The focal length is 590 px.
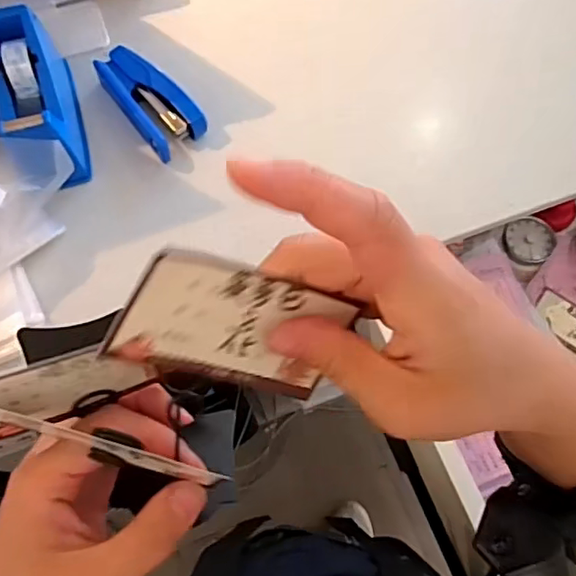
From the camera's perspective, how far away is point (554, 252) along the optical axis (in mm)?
656

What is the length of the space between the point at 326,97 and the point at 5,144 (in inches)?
13.25

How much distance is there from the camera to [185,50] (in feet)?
1.957

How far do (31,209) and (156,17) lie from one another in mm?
256

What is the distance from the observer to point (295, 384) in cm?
23.6

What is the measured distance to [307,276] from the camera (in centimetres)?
20.8

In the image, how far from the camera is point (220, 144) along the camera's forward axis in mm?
551

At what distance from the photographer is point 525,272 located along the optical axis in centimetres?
62.4

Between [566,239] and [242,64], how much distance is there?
40.5 cm

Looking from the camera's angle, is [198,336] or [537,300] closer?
[198,336]

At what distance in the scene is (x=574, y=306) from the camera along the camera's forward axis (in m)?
0.635

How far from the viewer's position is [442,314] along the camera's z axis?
0.612 ft

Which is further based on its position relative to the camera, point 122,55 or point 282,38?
point 282,38

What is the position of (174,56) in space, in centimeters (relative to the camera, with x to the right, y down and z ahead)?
(-11.4, -23.3, 58.9)

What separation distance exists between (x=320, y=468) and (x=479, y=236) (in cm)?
80.1

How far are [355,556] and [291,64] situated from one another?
48.4 cm

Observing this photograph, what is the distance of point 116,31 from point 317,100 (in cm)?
21.9

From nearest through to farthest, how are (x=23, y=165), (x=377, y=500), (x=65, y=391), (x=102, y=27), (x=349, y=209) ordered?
1. (x=349, y=209)
2. (x=65, y=391)
3. (x=23, y=165)
4. (x=102, y=27)
5. (x=377, y=500)

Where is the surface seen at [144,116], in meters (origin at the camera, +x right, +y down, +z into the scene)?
(-0.132, -0.157, 0.537)

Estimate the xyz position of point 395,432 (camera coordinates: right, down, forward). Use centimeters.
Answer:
(3.8, 5.1, 20.9)

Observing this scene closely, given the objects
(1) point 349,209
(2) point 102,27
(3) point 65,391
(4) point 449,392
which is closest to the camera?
(1) point 349,209

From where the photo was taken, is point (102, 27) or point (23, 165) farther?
point (102, 27)

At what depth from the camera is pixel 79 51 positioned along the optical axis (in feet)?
1.884
